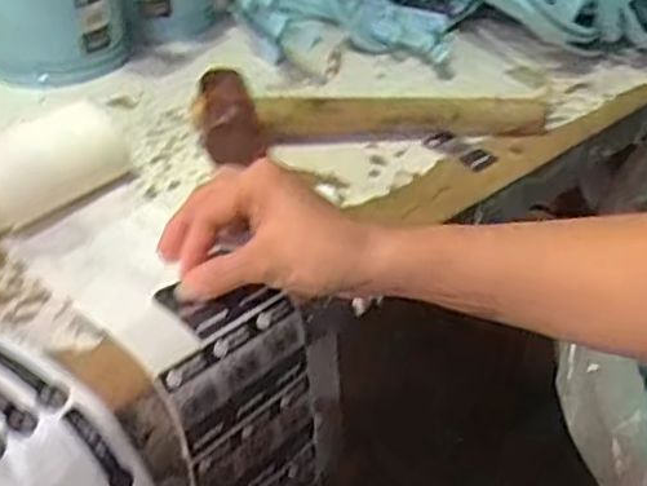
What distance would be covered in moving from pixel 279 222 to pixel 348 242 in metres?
0.039

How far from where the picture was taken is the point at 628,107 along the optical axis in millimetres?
720

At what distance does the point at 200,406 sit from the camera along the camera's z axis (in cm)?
41.1

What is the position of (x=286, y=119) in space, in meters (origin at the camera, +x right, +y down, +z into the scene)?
(-0.029, -0.096, 0.601)

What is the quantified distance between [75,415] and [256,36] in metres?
0.474

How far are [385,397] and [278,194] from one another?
0.716m

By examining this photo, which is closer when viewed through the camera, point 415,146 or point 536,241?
point 536,241

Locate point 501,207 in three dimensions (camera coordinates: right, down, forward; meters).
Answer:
(0.140, -0.028, 0.609)

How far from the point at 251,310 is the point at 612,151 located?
1.519ft

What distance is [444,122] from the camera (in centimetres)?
60.6

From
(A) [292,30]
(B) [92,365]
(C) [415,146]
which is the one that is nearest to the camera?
(B) [92,365]

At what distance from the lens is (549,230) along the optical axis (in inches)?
16.97

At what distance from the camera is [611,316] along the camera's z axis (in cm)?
41.0

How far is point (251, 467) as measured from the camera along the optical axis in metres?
0.458

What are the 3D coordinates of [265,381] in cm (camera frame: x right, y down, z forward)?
(-3.4, 8.2, 45.1)

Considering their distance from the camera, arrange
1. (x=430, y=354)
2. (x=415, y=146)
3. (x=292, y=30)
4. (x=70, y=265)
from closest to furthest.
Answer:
(x=70, y=265) < (x=415, y=146) < (x=292, y=30) < (x=430, y=354)

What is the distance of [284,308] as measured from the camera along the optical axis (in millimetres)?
456

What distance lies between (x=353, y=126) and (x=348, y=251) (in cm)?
20.7

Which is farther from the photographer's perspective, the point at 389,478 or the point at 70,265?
the point at 389,478

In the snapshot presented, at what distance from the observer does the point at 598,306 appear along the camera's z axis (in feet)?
1.348

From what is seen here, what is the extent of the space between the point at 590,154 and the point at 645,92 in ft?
0.330

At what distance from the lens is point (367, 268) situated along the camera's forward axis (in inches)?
16.56

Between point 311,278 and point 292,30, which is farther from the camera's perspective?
point 292,30
